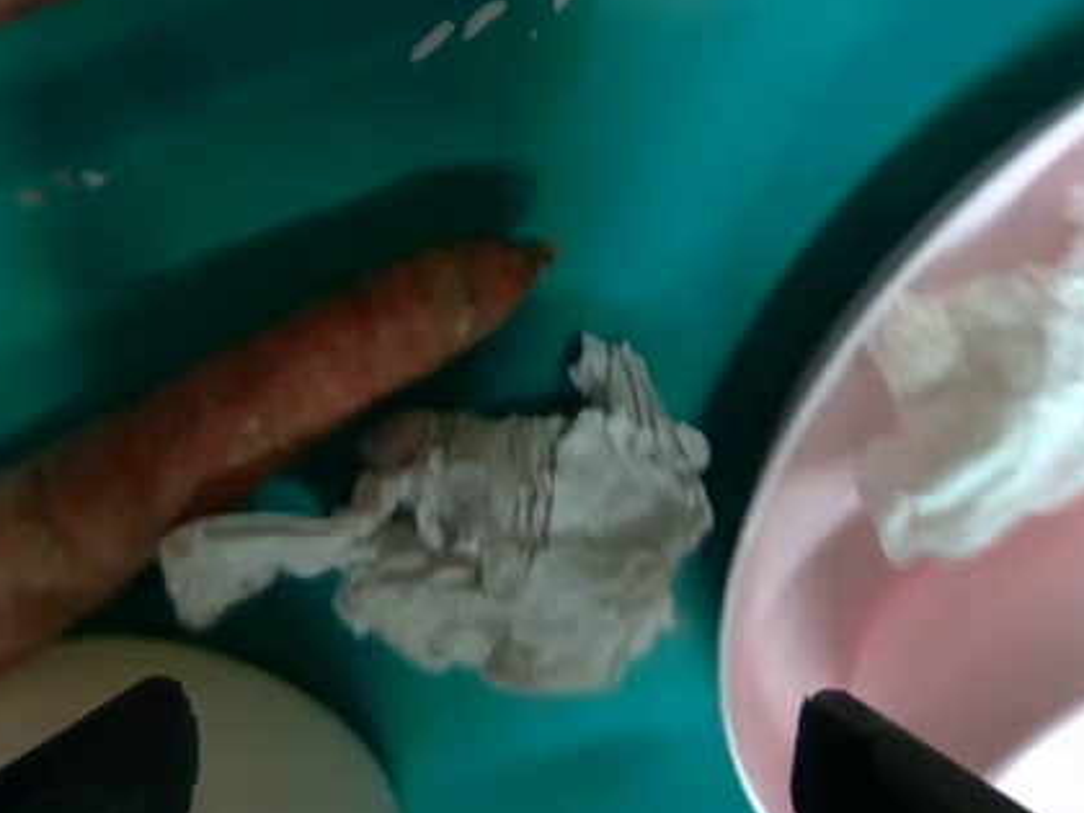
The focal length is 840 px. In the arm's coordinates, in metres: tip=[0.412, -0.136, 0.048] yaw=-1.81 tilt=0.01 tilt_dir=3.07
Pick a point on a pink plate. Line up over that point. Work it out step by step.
Pink plate: at (992, 643)
Where the gripper would land: (491, 576)
Offset right in the image ≈ 0.066 m
Offset up in the image ≈ -0.001 m
Image right, in the arm's axes = (cos(yaw), sin(yaw)) = (cos(-1.81), sin(-1.81)) = (-0.237, -0.972)
Image up, in the arm's axes = (-sin(yaw), cos(yaw)) = (0.972, -0.237)
Move = offset right × image right + offset up × image up = 0.066 × (-0.237, -0.972) + (-0.001) × (0.972, -0.237) = (-0.017, -0.064) m
New position = tip + move = (0.412, -0.136) + (-0.017, -0.064) = (0.395, -0.200) m
Distance to move = √((-0.017)² + (-0.064)²) = 0.066 m
Lined up before the move (within 0.02 m)? 0.066 ≥ 0.02, so no
